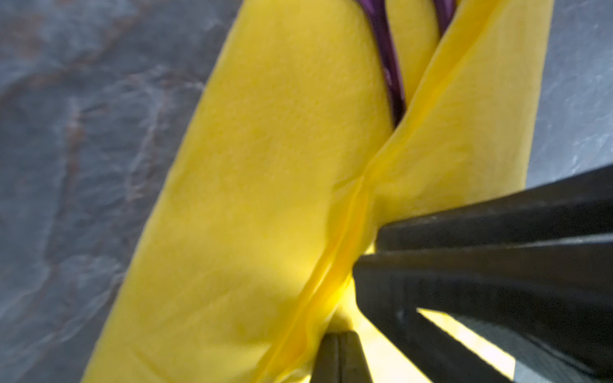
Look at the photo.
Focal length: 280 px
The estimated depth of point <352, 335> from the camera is 9 centimetres.
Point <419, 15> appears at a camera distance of 7 centimetres.
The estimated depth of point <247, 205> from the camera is 7 centimetres.
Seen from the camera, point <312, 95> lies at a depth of 6 centimetres.
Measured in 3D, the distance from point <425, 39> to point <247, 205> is 6 centimetres.
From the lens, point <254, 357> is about 8 centimetres away.
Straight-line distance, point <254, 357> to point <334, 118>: 7 centimetres.
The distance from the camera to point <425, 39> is 7 centimetres.
